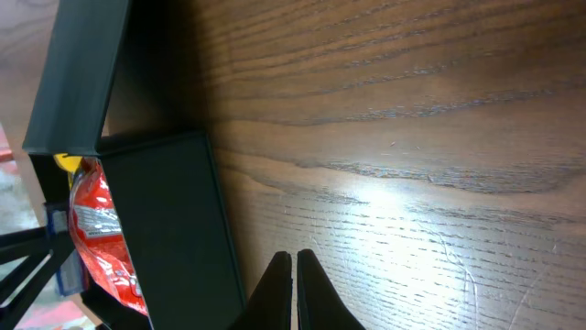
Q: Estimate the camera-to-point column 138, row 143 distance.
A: 19.7 cm
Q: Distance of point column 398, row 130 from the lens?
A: 14.3 cm
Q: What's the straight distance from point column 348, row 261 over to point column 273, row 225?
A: 6.1 cm
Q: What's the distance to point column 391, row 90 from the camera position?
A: 13.9 cm
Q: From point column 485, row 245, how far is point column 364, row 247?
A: 6.2 cm
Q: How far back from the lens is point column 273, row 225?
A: 21.8 cm
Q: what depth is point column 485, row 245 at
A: 13.3 cm
